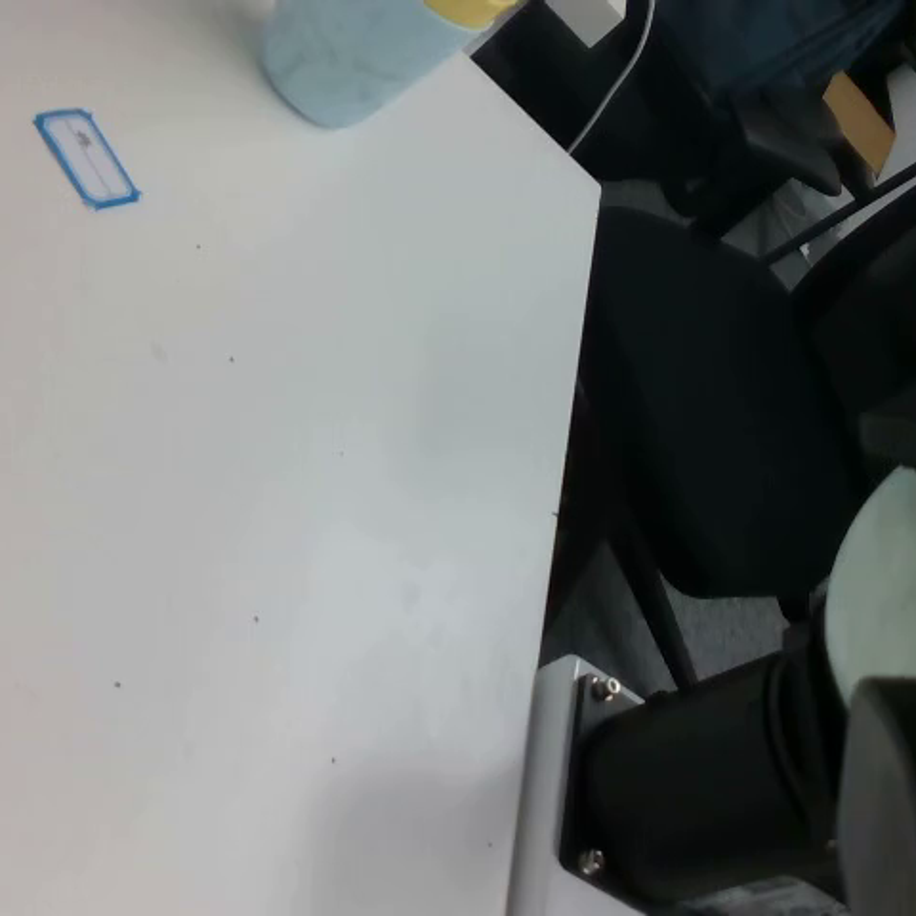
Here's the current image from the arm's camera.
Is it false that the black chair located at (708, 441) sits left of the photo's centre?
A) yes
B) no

A) yes

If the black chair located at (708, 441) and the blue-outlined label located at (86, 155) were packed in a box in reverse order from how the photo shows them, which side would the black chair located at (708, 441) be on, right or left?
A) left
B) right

A) left

